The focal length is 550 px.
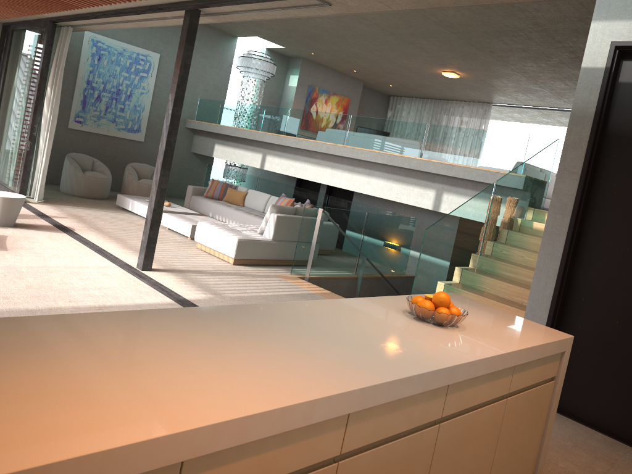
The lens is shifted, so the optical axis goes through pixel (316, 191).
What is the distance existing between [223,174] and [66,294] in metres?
8.68

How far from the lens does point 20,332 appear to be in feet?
5.29

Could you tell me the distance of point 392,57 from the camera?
1264cm

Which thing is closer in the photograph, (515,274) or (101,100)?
(515,274)

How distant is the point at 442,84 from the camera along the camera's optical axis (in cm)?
1468

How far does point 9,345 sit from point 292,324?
3.42 ft

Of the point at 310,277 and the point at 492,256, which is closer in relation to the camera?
the point at 492,256

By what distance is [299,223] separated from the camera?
7.95 metres

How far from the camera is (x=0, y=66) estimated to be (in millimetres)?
10315

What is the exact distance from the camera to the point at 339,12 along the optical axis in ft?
16.3

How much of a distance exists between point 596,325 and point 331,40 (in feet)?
30.2

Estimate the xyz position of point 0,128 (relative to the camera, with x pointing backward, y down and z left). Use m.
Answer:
(-9.77, -1.13, 5.65)

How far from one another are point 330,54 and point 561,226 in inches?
399

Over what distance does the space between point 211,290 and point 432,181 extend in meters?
4.27

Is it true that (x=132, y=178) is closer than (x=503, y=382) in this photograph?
No

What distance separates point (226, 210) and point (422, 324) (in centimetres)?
797

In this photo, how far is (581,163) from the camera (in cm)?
439

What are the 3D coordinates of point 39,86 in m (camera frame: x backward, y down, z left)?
(-8.59, -1.66, 4.36)

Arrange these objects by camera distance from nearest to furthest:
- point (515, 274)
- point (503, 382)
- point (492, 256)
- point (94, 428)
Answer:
point (94, 428) < point (503, 382) < point (515, 274) < point (492, 256)

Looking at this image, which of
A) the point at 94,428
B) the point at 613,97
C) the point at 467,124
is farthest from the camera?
the point at 467,124

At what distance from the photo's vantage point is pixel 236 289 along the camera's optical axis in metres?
6.08

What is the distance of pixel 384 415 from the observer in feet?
6.19

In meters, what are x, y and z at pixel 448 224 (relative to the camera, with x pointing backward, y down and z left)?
(-5.99, 0.36, -1.45)
